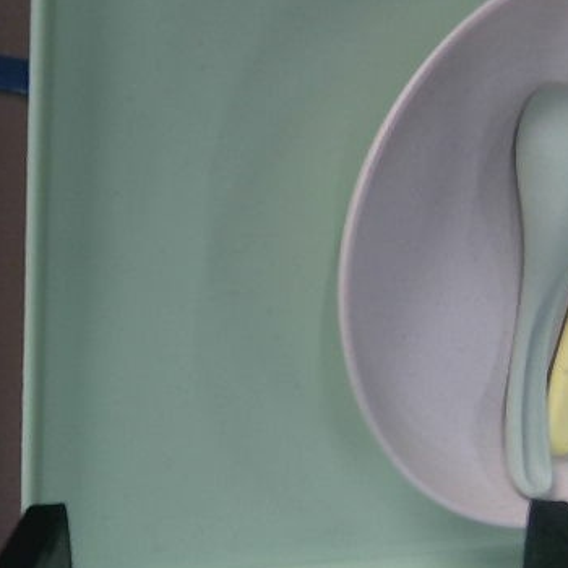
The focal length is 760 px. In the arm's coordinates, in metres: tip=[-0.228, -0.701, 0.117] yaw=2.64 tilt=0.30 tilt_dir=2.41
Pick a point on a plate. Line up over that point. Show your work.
Plate: at (430, 237)
Going straight down, the gripper lands at: (194, 380)
Offset right in the picture ~ 0.084 m
Offset up in the picture ~ 0.044 m
Picture right, in the arm's axes = (cos(yaw), sin(yaw)) = (cos(2.64), sin(2.64)) = (-0.877, 0.481)
Picture up, in the arm's axes = (-sin(yaw), cos(yaw)) = (-0.481, -0.877)
Move = offset right * picture right + offset up * picture up = 0.084 * (-0.877, 0.481) + 0.044 * (-0.481, -0.877) = (-0.095, 0.002) m
Goal = tip + move = (-0.228, -0.701) + (-0.095, 0.002) = (-0.323, -0.699) m
Length of the move = sqrt((-0.095)**2 + 0.002**2) = 0.095 m
Lined up already (within 0.02 m)? 0.095 >= 0.02, so no
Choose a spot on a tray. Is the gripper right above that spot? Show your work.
Tray: at (215, 93)
Going straight down, the gripper lands at: (194, 380)
Offset right in the picture ~ 0.009 m
Offset up in the picture ~ 0.092 m
Picture right, in the arm's axes = (cos(yaw), sin(yaw)) = (cos(2.64), sin(2.64)) = (-0.877, 0.481)
Picture up, in the arm's axes = (-sin(yaw), cos(yaw)) = (-0.481, -0.877)
Move = offset right * picture right + offset up * picture up = 0.009 * (-0.877, 0.481) + 0.092 * (-0.481, -0.877) = (-0.052, -0.076) m
Goal = tip + move = (-0.228, -0.701) + (-0.052, -0.076) = (-0.280, -0.777) m
Length of the move = sqrt((-0.052)**2 + (-0.076)**2) = 0.092 m
Lined up (within 0.02 m)? 0.092 >= 0.02, so no
